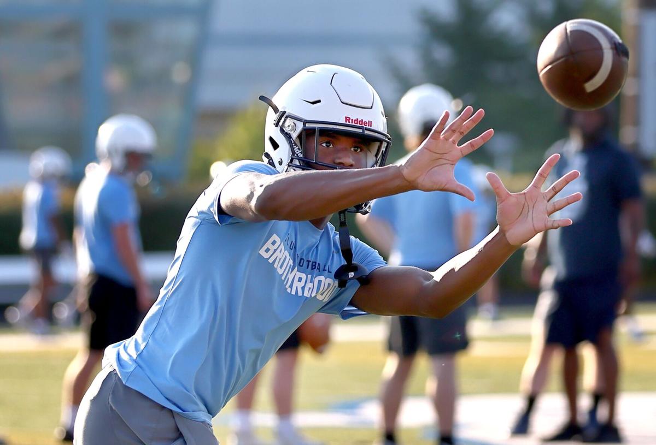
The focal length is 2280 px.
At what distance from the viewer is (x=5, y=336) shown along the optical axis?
100.0 ft

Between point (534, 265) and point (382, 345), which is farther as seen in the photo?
point (382, 345)

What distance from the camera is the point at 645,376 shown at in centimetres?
2120

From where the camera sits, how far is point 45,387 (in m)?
21.1

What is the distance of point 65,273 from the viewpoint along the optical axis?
38.8m

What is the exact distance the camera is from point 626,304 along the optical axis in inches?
668

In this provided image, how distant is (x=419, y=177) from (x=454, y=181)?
165 mm

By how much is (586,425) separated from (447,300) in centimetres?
798

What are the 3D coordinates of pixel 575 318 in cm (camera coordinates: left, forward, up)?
(-166, 1525, -64)

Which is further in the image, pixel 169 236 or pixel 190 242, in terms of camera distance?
pixel 169 236

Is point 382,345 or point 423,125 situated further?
point 382,345

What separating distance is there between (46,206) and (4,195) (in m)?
12.6

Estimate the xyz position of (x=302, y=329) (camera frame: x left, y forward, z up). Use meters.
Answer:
(0.16, 13.62, -0.64)

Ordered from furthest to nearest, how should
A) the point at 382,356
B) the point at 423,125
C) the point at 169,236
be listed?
the point at 169,236, the point at 382,356, the point at 423,125

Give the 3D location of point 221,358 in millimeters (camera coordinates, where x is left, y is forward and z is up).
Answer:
(334, 7113, -425)

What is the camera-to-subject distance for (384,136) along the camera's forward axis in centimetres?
754

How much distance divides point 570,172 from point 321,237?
100cm

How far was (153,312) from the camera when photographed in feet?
23.9

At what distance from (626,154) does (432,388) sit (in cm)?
243

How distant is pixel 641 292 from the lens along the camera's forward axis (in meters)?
42.3

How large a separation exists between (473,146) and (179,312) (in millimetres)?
1116

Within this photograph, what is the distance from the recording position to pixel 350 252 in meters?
7.61

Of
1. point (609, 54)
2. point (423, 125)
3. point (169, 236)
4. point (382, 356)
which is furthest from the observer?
point (169, 236)
